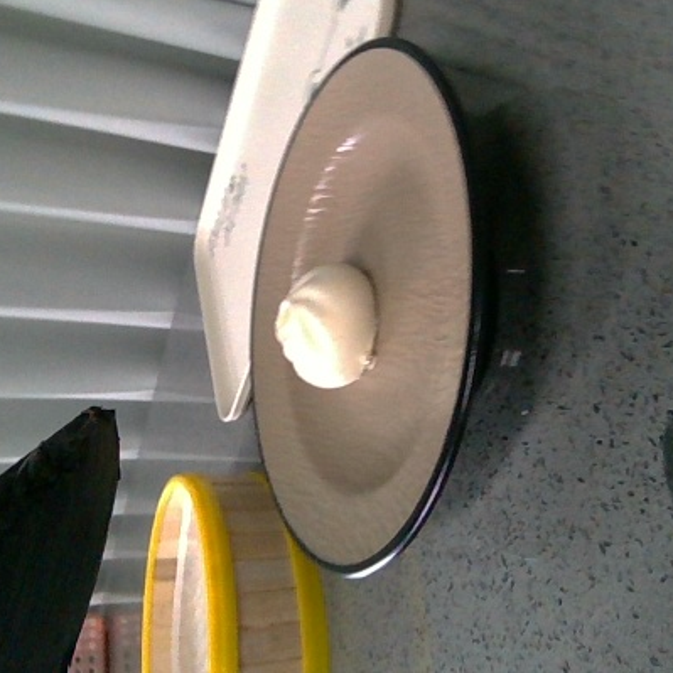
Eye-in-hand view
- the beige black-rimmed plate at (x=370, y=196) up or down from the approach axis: Down.
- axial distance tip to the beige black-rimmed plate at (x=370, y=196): 22.5 centimetres.
